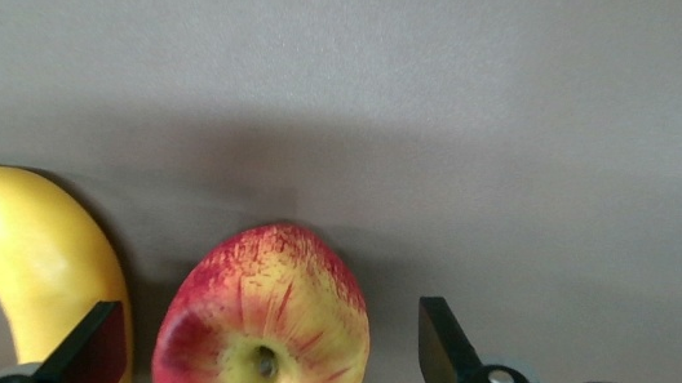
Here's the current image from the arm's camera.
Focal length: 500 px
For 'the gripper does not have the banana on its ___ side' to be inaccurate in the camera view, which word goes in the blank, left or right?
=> Left
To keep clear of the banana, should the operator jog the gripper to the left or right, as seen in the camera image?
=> Right
